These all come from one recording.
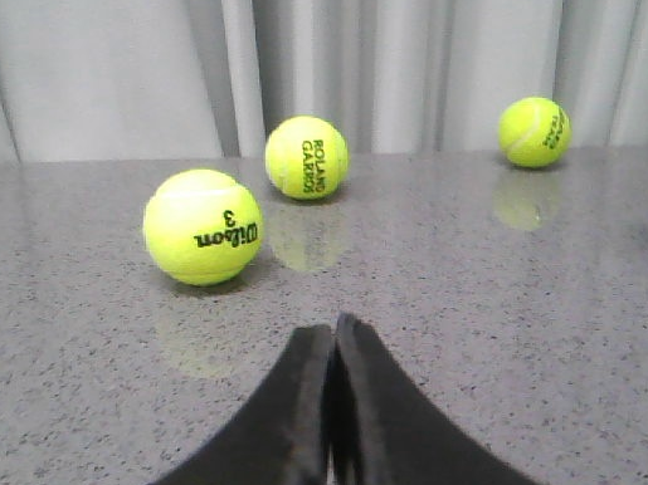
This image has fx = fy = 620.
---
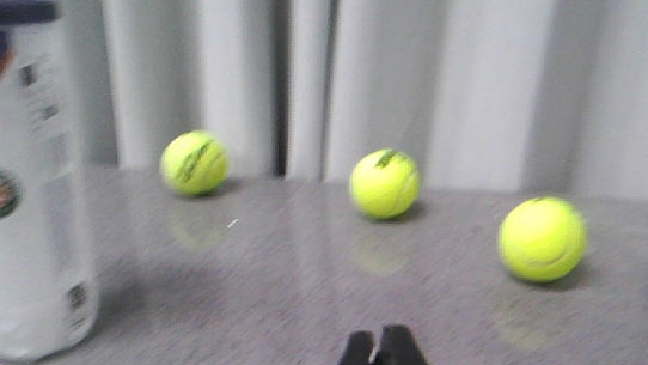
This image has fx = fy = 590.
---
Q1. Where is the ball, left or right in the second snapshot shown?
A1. right

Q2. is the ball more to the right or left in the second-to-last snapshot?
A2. left

